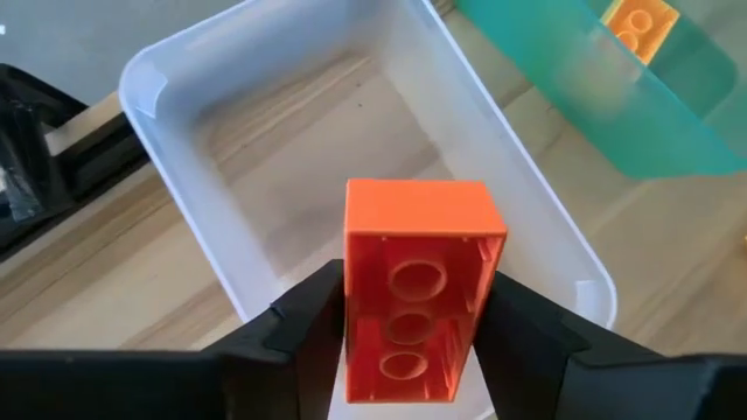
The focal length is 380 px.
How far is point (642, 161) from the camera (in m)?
0.199
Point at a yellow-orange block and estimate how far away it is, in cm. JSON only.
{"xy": [639, 19], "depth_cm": 20.8}
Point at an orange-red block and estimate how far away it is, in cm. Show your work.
Location: (424, 225)
Opposite edges: (346, 291), (487, 291)
Span in the image = 487 − 346 = 141 px
Actual span ≈ 3.1 cm
Distance from the camera = focal length × actual span ÷ span in the image = 380 × 3.1 ÷ 141 = 8.4 cm
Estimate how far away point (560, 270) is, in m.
0.172
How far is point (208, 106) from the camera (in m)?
0.199
